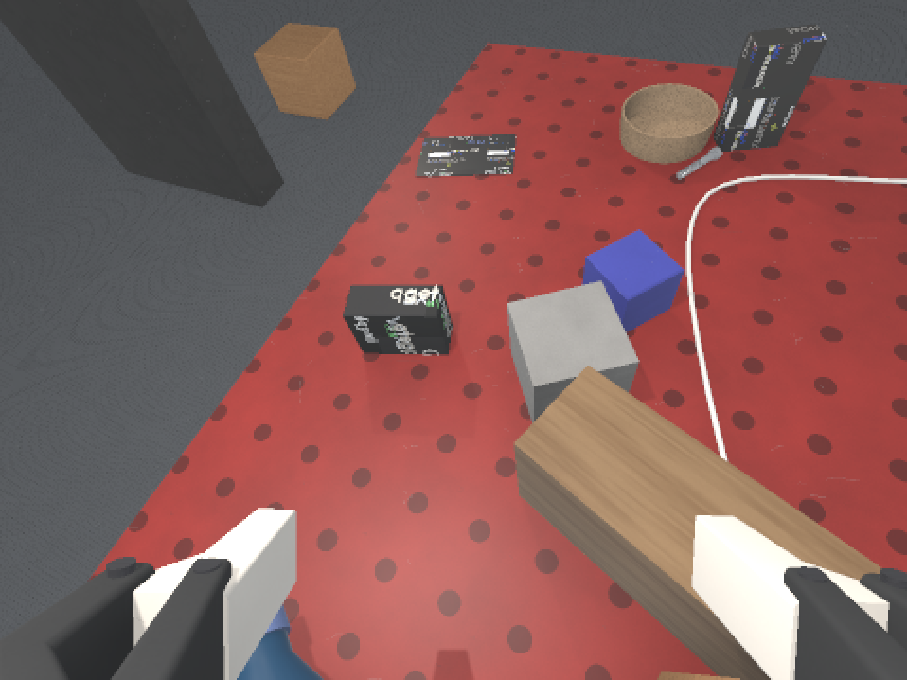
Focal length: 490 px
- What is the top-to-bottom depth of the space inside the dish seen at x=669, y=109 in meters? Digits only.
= 0.022
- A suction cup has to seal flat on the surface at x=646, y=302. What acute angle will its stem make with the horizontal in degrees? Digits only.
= 1
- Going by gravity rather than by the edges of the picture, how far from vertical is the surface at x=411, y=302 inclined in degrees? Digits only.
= 90
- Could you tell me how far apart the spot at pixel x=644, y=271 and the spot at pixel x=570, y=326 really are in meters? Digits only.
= 0.068
